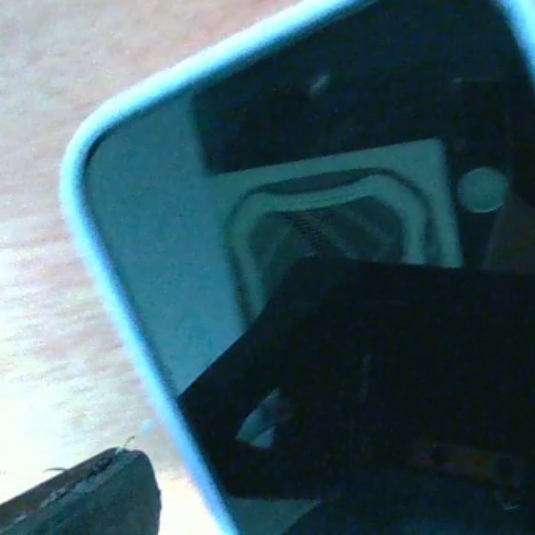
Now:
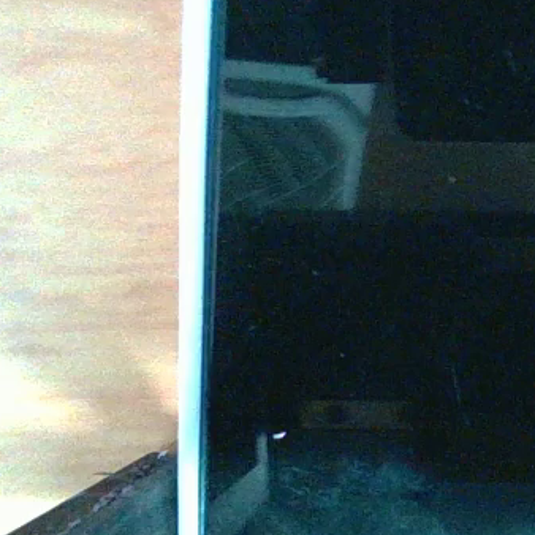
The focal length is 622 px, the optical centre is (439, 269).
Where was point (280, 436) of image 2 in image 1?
moved
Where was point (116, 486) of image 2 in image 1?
on the gripper
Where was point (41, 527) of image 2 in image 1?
on the gripper
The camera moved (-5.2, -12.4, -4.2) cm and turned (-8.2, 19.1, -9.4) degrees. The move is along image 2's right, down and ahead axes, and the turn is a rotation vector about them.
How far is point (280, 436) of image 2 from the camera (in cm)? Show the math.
Match in image 1: it moved, so can't triangulate
Depth by eye ≈ 8.9 cm
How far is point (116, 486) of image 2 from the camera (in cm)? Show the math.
Match in image 1: it moves with the camera, so can't triangulate
Depth by eye ≈ 8.1 cm
